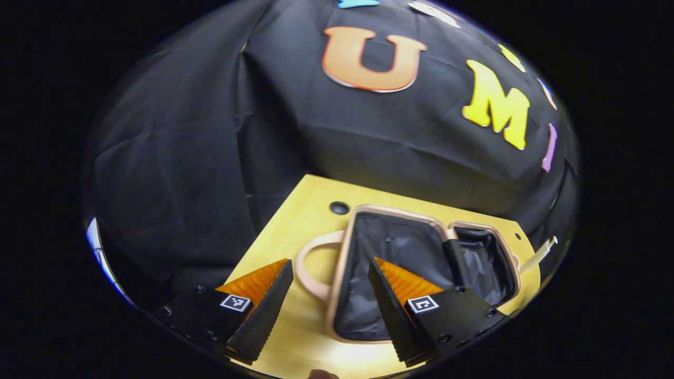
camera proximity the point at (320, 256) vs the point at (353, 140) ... the point at (320, 256)
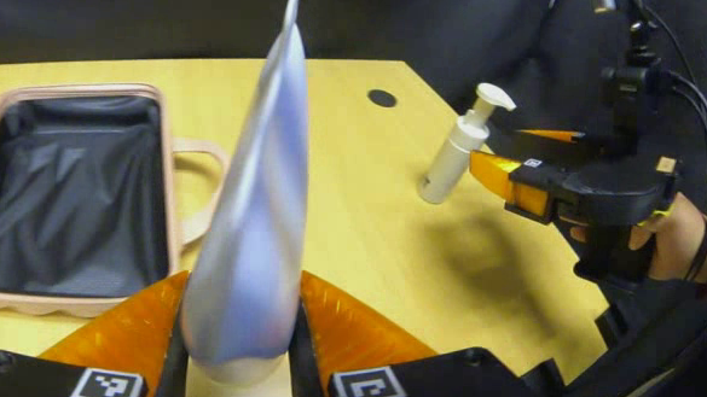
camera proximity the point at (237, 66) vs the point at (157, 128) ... the point at (157, 128)
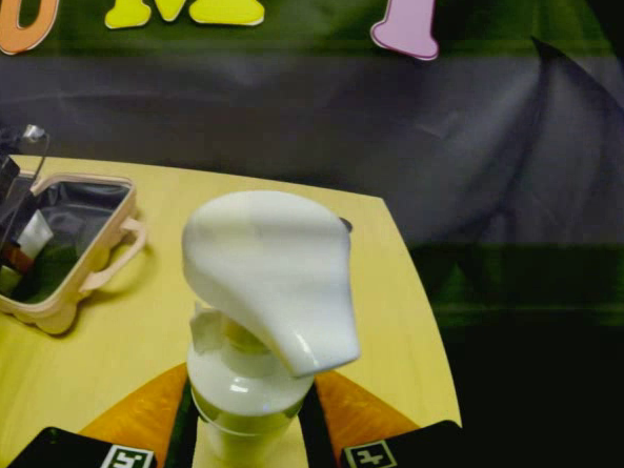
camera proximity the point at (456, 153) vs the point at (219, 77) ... the point at (219, 77)
